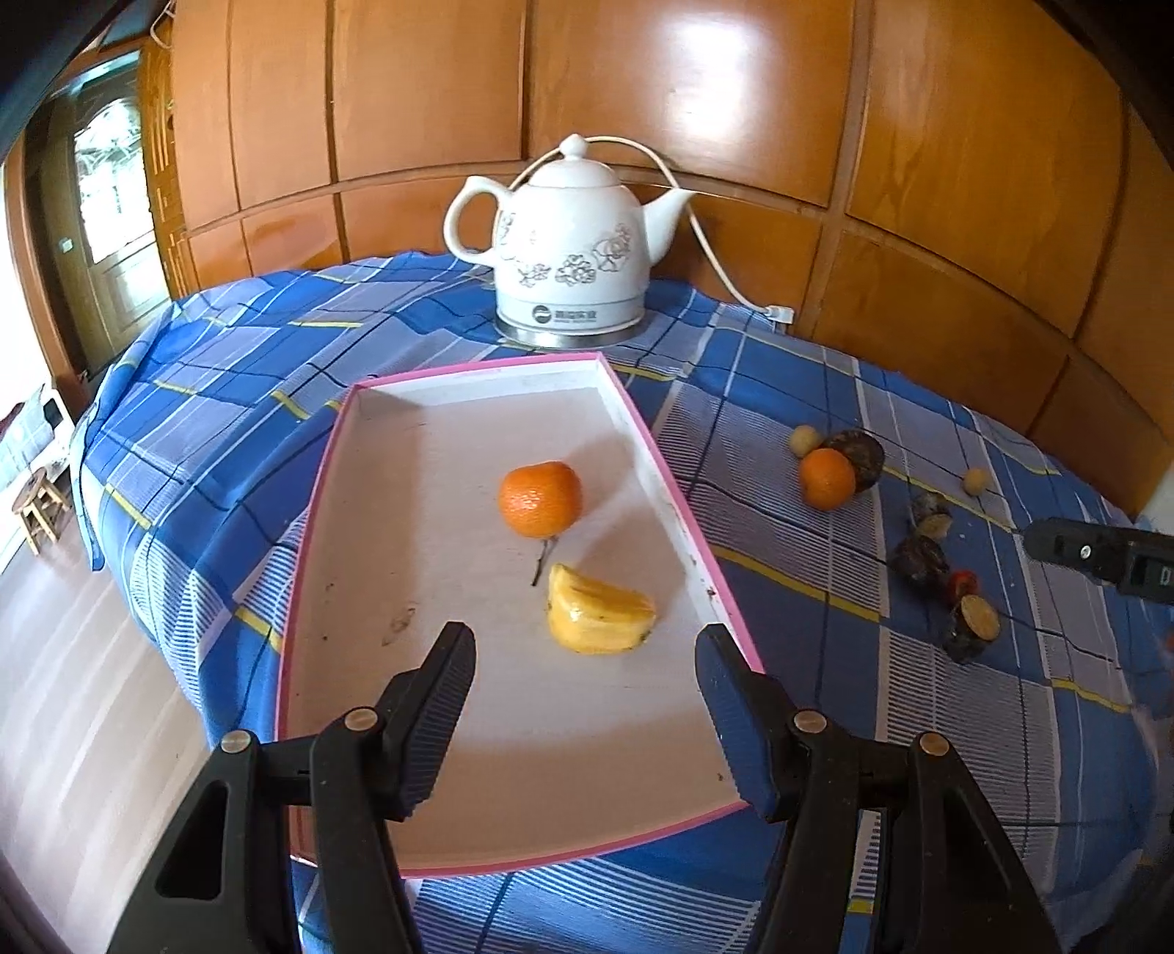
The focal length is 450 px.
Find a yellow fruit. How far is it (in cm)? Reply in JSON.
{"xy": [588, 614], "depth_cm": 17.2}
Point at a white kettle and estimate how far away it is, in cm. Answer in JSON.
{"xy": [572, 253], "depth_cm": 32.6}
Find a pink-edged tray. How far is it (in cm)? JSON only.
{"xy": [572, 756], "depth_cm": 15.7}
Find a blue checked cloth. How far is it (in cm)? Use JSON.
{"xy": [202, 439], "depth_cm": 29.4}
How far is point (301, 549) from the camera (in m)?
0.18
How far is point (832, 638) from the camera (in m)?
0.20
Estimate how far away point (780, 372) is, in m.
0.38
